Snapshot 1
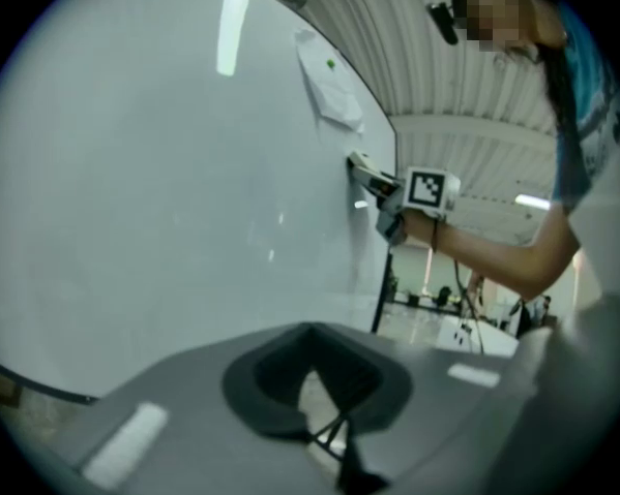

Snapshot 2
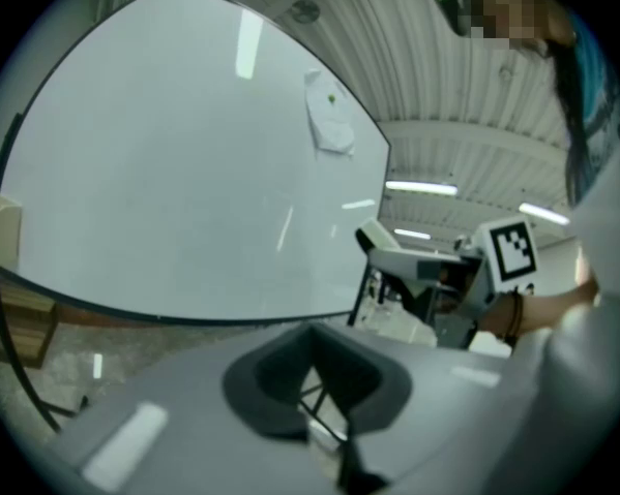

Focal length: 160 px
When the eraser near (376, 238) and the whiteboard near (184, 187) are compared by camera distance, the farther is the whiteboard.
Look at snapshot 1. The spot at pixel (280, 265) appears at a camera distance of 22.5 cm.
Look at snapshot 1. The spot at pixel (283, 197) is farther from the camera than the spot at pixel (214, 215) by 6.0 cm.
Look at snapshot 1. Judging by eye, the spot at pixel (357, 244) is 37.1 cm from the camera.
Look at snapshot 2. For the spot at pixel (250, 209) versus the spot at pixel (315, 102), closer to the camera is the spot at pixel (250, 209).
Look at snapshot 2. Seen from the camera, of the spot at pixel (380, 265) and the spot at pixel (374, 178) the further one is the spot at pixel (374, 178).
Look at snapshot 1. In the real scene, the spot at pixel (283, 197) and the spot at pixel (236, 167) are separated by 7.6 cm, point to point.
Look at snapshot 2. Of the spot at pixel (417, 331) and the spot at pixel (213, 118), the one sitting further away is the spot at pixel (417, 331).
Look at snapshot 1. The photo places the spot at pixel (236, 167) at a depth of 16.9 cm.
